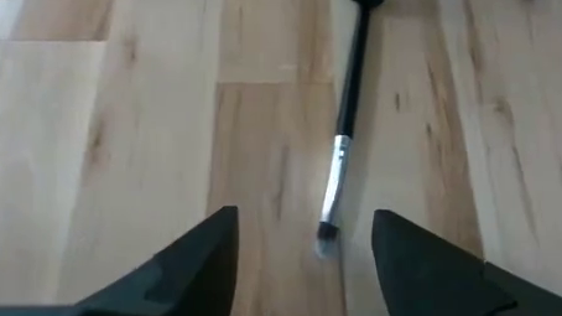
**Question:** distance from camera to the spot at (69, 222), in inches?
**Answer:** 5.0 inches.

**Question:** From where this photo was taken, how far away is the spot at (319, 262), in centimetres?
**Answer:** 12.3 centimetres.

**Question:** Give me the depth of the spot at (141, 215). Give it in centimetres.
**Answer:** 12.9 centimetres.

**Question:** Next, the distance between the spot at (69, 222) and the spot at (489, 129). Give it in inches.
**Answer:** 5.7 inches.

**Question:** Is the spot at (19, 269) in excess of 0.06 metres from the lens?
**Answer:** Yes.

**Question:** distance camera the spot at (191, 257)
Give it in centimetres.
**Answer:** 7.3 centimetres.

